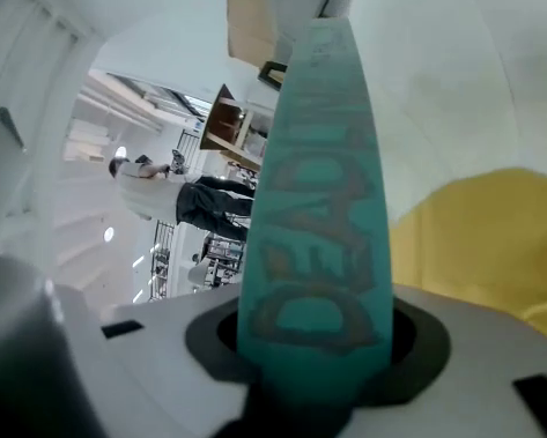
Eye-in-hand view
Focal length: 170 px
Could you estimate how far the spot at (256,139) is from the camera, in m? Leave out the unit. 1.867
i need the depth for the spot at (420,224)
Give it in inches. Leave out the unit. 9.4
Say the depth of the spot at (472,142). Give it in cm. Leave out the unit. 13.3
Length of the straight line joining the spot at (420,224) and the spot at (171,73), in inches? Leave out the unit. 103.0
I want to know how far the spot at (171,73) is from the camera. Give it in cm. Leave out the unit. 157.3
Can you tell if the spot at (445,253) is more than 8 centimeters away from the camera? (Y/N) Y.
